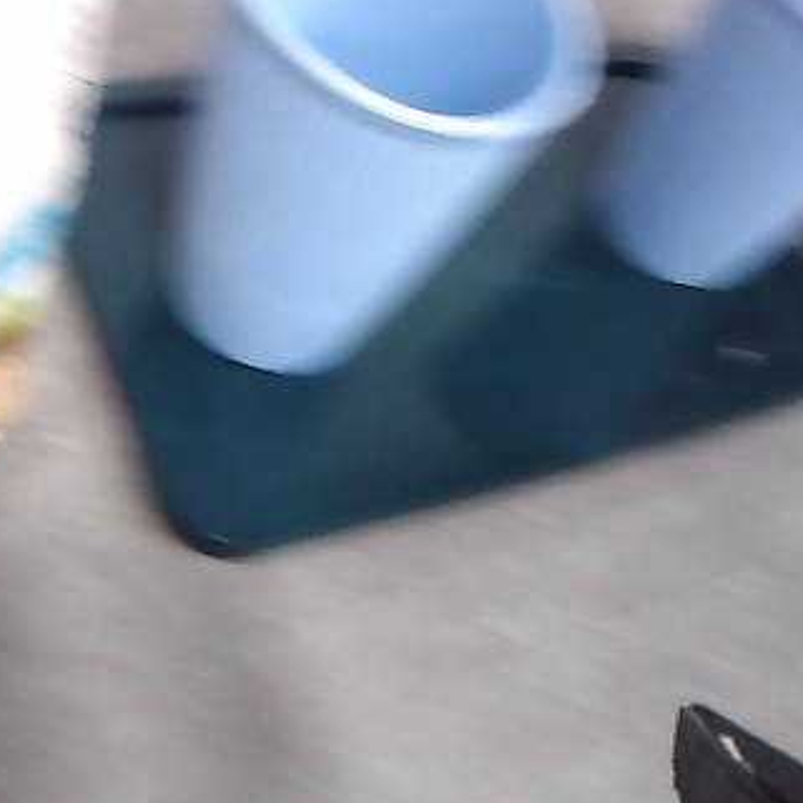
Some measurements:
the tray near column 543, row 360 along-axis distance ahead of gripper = 245 mm
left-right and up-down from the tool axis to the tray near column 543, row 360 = right: 73 mm / down: 22 mm
